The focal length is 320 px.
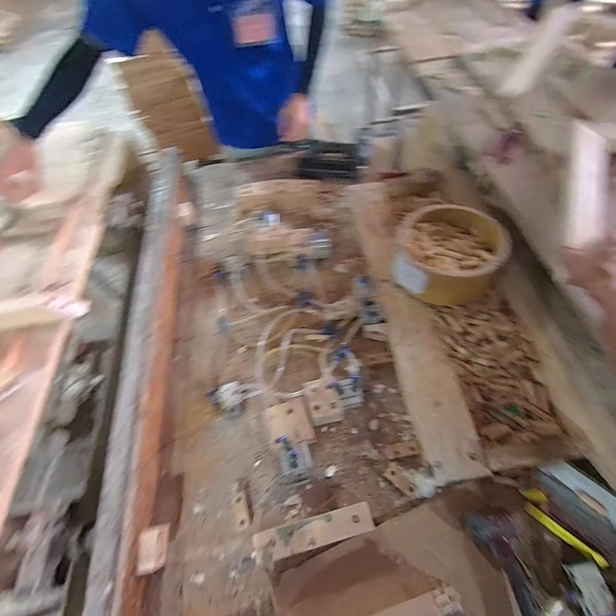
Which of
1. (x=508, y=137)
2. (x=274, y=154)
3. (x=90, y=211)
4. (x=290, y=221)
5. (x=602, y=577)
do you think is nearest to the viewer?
(x=602, y=577)

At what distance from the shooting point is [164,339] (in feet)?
2.569

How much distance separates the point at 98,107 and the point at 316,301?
2013 mm

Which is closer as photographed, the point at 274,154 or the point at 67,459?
the point at 67,459

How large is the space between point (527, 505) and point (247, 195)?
40.76 inches

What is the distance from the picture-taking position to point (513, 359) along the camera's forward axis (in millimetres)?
678

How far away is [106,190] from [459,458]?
3.634ft

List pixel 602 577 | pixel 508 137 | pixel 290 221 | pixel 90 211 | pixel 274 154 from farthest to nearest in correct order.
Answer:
pixel 274 154
pixel 290 221
pixel 90 211
pixel 508 137
pixel 602 577

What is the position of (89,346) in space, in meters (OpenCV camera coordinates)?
(-1.087, 0.194, 1.600)

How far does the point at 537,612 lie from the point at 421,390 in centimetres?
37.7

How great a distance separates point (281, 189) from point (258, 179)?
218 mm

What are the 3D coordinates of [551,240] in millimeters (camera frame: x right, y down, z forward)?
(503, -139, 672)

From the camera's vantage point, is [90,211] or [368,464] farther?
[90,211]

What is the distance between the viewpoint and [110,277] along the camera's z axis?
60.86 inches

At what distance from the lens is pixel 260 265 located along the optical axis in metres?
0.902

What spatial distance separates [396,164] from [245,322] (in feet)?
2.701

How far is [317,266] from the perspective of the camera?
88.8 cm

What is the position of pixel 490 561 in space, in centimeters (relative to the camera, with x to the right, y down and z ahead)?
(31.2, 43.3, 55.1)

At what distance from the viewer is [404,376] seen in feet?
2.291

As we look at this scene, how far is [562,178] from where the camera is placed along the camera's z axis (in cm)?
69.7

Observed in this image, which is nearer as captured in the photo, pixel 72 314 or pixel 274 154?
pixel 72 314

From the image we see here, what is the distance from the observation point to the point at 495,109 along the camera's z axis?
2.812 ft

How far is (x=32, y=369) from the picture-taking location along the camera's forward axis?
0.614 m
